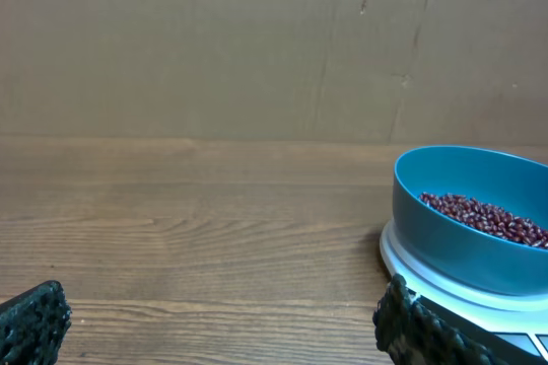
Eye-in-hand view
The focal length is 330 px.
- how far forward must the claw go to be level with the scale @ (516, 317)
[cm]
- Approximately 11.7 centimetres.
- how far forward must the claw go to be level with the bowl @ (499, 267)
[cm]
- Approximately 11.3 centimetres.
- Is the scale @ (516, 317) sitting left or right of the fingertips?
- Right.
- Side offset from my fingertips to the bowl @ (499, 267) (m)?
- 0.193 metres right.
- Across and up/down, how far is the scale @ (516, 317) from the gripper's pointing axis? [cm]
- 23.0 centimetres right, then 14.0 centimetres down.
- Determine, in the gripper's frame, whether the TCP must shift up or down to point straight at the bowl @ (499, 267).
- Down.
